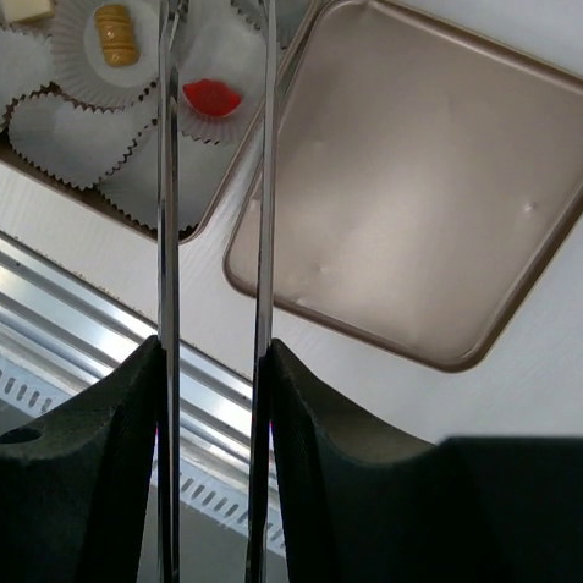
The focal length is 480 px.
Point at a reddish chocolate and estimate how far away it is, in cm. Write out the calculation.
Location: (212, 97)
Edge pixels: (184, 84), (235, 110)
Span in pixels = √((235 - 184)² + (110 - 84)²) = 57 px
Real span ≈ 3.3 cm
Distance = focal length · real span / span in pixels = 480 · 3.3 / 57 = 27.8 cm
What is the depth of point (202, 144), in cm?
27.9
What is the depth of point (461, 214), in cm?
29.1
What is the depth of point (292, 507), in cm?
9.4
